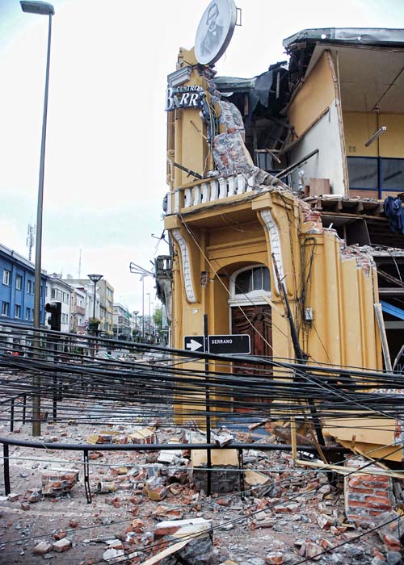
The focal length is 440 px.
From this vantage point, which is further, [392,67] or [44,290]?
[44,290]

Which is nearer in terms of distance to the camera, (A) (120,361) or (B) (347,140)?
(A) (120,361)

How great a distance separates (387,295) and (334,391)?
7623mm

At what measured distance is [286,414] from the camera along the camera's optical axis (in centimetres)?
344

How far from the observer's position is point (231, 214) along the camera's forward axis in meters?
10.8

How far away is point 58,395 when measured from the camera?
12.1 feet

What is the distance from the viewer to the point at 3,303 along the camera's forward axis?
33.6 m

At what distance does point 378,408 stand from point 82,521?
4.42 meters

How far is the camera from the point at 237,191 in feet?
34.7

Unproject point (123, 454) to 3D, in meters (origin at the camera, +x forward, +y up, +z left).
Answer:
(8.80, -3.47, 1.59)

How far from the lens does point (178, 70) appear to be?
42.0 feet

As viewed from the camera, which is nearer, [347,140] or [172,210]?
[172,210]

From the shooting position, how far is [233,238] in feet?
37.9

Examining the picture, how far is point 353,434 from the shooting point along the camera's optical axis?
620cm

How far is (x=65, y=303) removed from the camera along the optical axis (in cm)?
5441

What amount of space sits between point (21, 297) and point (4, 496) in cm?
3316

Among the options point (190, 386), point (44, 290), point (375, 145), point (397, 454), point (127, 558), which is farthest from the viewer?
point (44, 290)

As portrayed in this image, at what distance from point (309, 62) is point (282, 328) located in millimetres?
7992

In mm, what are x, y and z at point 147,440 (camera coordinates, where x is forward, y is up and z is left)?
(9047, -3282, 1133)

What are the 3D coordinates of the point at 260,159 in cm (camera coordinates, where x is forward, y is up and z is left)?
(1478, 418, -199)

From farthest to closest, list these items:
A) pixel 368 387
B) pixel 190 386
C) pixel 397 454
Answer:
1. pixel 397 454
2. pixel 190 386
3. pixel 368 387

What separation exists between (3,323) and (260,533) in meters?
4.13

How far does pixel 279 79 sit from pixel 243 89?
3.90 ft
